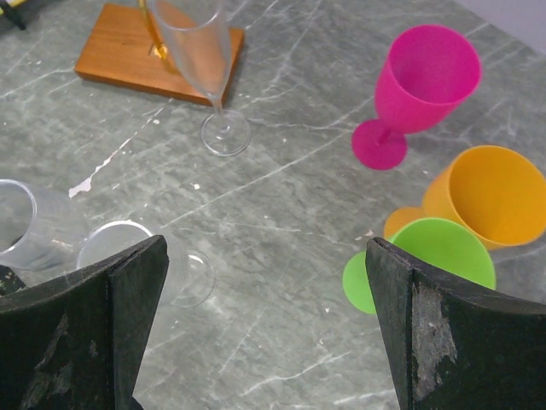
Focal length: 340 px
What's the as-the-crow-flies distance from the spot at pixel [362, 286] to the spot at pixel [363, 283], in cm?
0.4 centimeters
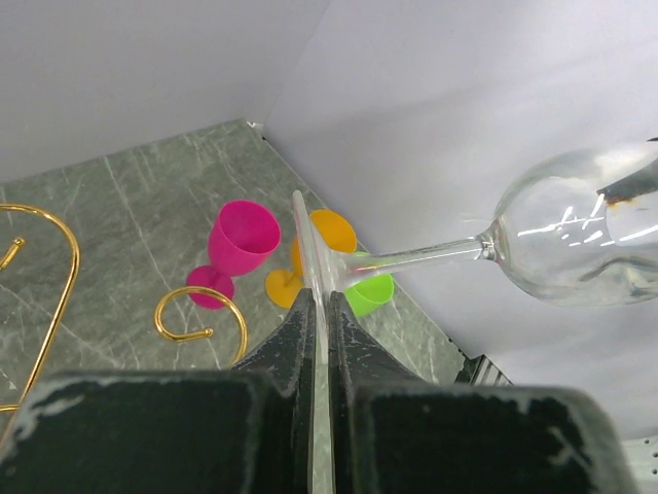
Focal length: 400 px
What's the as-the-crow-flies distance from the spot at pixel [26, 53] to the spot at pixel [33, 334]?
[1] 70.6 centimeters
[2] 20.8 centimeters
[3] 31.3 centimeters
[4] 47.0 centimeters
3
